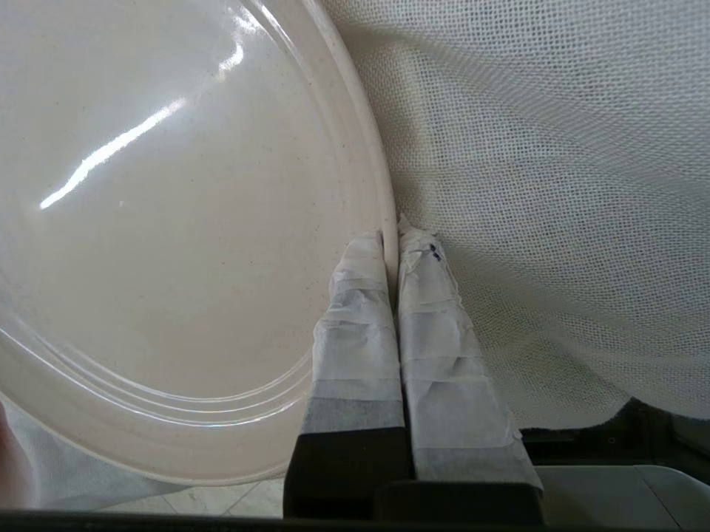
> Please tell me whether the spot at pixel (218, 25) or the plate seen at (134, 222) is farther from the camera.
The plate seen at (134, 222).
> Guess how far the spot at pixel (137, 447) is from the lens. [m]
0.196 m.
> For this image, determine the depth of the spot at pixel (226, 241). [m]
0.159 m.
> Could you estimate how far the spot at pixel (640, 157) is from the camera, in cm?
9.1 cm.
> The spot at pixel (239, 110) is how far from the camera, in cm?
13.4 cm.
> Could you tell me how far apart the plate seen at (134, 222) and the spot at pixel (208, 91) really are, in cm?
6.0 cm.
